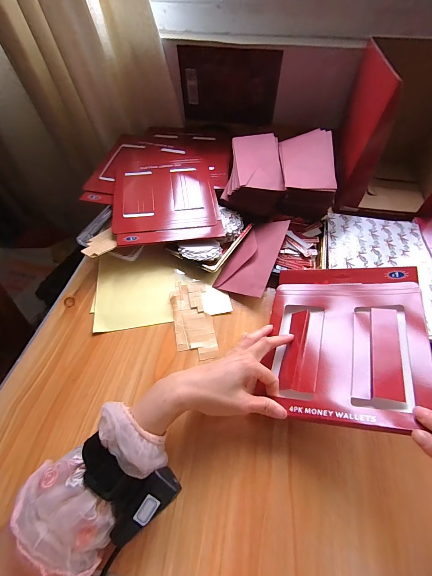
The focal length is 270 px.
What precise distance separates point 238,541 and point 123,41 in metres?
0.89

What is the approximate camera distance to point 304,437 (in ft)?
1.13

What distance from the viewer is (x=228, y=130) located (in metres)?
0.74

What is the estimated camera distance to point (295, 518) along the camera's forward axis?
0.30 metres

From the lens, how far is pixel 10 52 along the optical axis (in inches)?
23.83

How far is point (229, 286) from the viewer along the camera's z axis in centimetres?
46.9

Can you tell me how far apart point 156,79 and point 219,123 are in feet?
0.60

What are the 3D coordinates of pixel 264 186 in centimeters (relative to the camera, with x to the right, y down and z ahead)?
(9.1, -19.3, 52.0)

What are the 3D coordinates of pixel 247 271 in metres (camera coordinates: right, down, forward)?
(0.055, -0.028, 0.479)

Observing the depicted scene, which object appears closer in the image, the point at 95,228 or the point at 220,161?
the point at 95,228

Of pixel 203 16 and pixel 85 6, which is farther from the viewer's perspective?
pixel 203 16

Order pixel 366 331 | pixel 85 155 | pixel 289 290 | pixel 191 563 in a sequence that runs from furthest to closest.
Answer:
pixel 85 155
pixel 289 290
pixel 366 331
pixel 191 563

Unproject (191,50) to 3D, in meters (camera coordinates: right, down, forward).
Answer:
(-0.054, -0.531, 0.612)

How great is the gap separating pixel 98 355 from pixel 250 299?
0.25 m

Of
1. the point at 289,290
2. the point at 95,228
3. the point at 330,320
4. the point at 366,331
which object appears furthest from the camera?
the point at 95,228

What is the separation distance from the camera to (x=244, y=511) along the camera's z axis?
29.9 centimetres

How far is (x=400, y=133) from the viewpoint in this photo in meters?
0.71

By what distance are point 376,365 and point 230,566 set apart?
0.26 meters

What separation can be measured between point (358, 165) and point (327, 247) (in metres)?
0.17

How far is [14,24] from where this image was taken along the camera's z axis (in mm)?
560

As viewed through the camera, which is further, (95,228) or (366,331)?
(95,228)

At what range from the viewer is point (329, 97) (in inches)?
26.95

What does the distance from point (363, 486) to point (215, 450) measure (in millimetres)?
172
